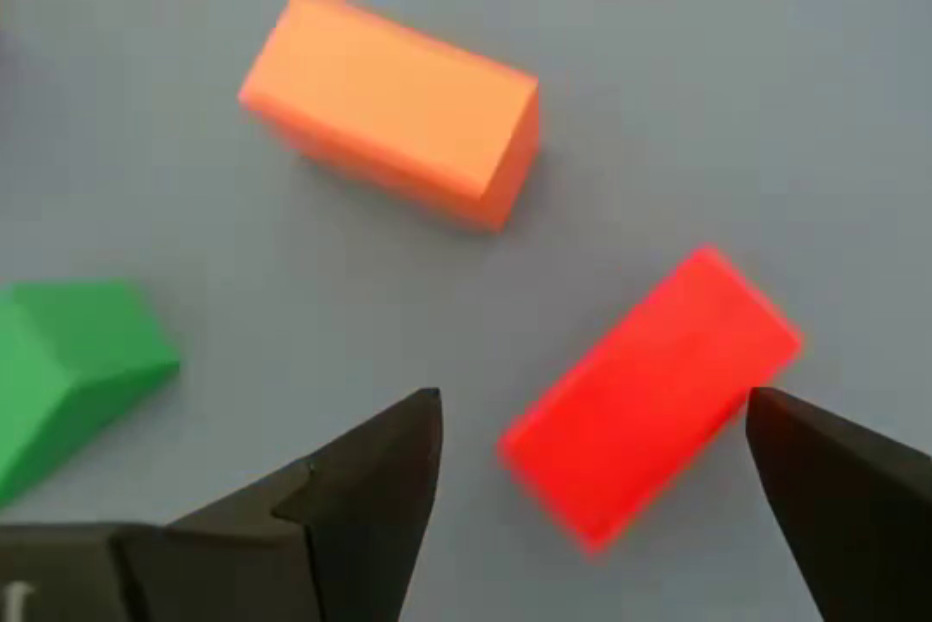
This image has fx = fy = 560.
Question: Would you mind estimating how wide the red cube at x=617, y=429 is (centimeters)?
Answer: 2.8 centimeters

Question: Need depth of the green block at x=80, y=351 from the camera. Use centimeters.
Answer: 12.6 centimeters

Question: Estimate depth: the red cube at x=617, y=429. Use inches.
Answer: 4.3 inches

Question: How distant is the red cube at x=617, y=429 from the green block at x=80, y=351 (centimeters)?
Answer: 12.1 centimeters

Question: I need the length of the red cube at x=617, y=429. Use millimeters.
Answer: 59 millimeters

